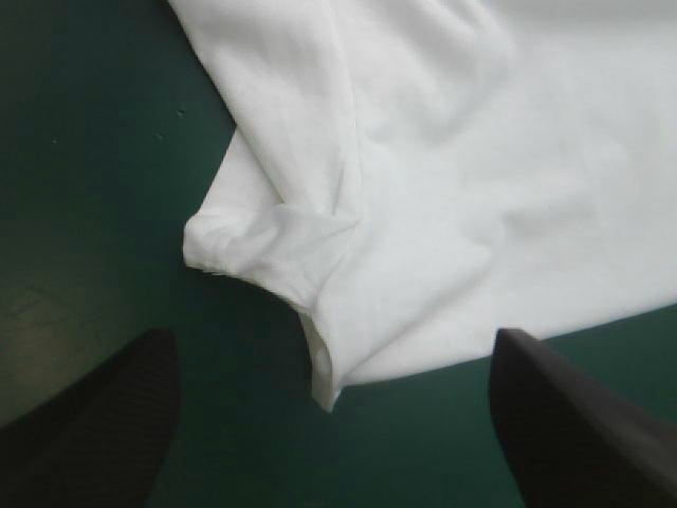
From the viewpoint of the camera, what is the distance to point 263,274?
20.5cm

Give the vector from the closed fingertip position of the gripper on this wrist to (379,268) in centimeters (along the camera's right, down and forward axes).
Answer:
(1.7, -1.4, 10.0)

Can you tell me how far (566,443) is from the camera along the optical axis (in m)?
0.086

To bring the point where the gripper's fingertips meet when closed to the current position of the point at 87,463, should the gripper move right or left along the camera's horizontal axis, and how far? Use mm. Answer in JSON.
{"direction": "left", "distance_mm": 39}

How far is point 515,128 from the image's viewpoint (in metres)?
0.252

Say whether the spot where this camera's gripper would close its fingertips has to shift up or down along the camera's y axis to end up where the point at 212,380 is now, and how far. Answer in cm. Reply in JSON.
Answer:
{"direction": "down", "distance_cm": 3.7}

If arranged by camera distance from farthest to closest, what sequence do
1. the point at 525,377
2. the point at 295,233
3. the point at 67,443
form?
1. the point at 295,233
2. the point at 525,377
3. the point at 67,443

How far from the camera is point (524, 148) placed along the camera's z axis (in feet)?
0.827

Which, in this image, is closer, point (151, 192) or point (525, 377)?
point (525, 377)

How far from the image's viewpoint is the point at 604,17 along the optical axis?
25.8 cm

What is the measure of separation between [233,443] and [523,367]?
0.566ft

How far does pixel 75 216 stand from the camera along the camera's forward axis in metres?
0.228

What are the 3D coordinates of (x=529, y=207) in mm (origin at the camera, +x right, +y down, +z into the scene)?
(94, -10, 252)

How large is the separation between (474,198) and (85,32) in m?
0.189

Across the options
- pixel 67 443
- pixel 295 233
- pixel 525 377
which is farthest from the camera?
pixel 295 233

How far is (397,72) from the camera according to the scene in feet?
0.804

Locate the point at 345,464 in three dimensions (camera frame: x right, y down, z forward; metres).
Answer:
(0.005, 0.109, 0.242)

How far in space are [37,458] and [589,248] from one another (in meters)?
0.249

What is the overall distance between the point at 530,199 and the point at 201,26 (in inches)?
6.73

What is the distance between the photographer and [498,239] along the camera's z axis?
251 mm

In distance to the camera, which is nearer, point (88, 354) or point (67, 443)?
point (67, 443)

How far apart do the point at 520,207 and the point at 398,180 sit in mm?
62

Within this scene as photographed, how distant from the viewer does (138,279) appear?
23.1 centimetres

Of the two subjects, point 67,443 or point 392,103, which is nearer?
point 67,443

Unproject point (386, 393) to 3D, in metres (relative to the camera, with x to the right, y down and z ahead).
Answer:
(0.024, 0.077, 0.244)

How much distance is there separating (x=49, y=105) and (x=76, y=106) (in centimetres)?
1.1

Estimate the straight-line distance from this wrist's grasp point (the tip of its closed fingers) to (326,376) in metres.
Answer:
0.087
